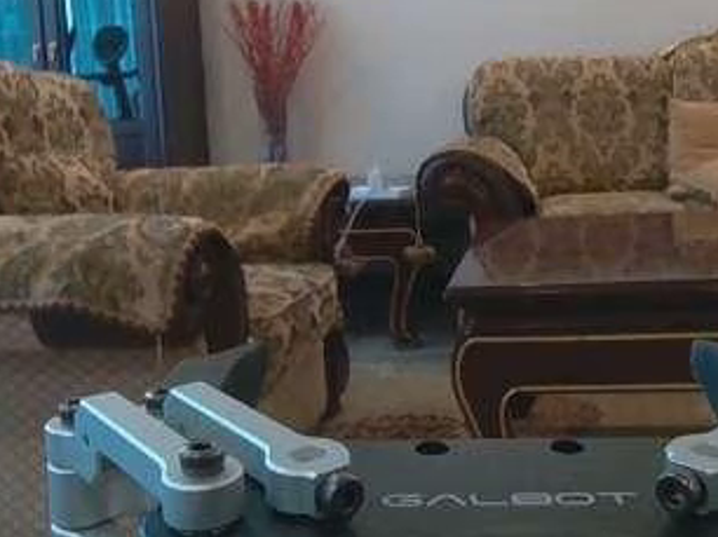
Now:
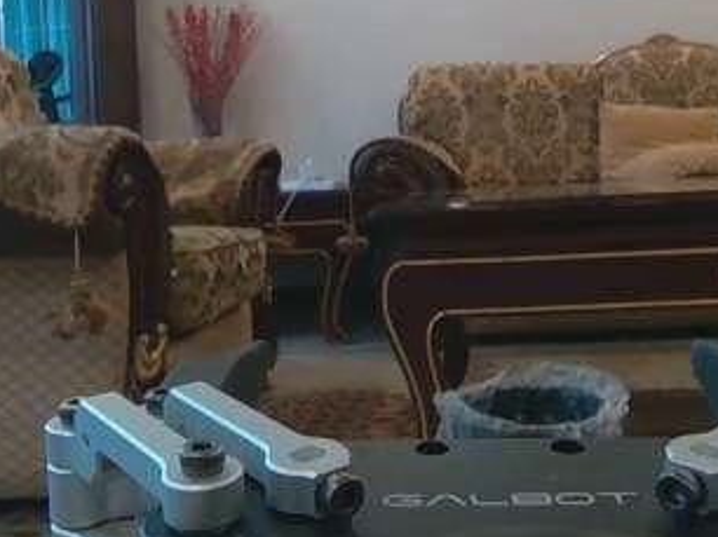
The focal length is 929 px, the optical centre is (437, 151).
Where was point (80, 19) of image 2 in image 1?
[145, 13]
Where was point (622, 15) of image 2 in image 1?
[693, 2]
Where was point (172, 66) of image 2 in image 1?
[236, 57]
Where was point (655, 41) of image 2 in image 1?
out of view
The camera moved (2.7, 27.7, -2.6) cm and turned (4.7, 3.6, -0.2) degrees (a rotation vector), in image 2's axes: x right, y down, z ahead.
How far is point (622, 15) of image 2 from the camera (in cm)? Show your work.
Match in image 1: (693, 2)
Lens distortion: small
With the camera's turn undone = (693, 2) rotated by (-4.7, -3.6, 0.2) degrees = (629, 82)
Shift in y = 82 − 15 = 67 px
Pixels from centre = 82 − 151 = -69 px
Depth = (focal length × move down − pixels from centre × move ahead) ÷ shift = (929 × 27.7 − (-69) × (-2.6)) ÷ 67 = (25733.3 − 179.4) ÷ 67 = 25553.9 ÷ 67 = 381.4 cm
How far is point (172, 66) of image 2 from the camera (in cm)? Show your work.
Match in image 1: (236, 57)
Lens distortion: small
With the camera's turn undone = (236, 57) rotated by (-4.7, -3.6, 0.2) degrees = (175, 132)
Shift in y = 132 − 66 = 66 px
Pixels from centre = 132 − 151 = -19 px
Depth = (focal length × move down − pixels from centre × move ahead) ÷ shift = (929 × 27.7 − (-19) × (-2.6)) ÷ 66 = (25733.3 − 49.4) ÷ 66 = 25683.9 ÷ 66 = 389.2 cm
